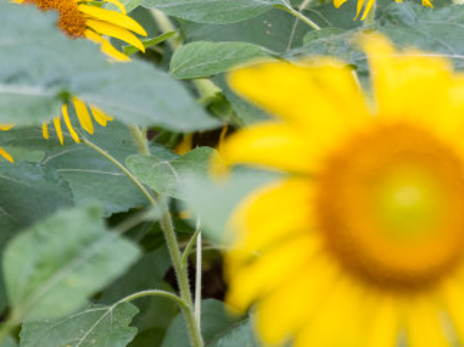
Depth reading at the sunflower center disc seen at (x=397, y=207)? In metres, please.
1.02
